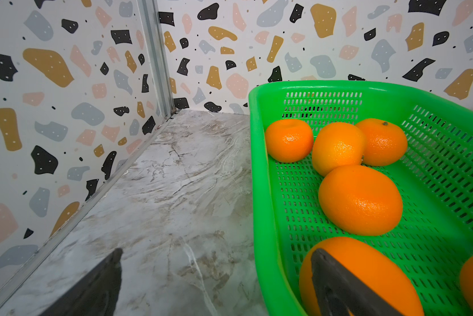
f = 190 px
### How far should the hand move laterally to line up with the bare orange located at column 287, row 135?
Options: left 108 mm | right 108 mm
right 108 mm

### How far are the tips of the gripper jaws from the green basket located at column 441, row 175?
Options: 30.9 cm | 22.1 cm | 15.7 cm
30.9 cm

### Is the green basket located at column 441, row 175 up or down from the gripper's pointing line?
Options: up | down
down

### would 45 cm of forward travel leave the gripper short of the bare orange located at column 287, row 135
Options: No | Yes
No

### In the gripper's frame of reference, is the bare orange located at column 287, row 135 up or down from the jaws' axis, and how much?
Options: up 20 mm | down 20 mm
down 20 mm

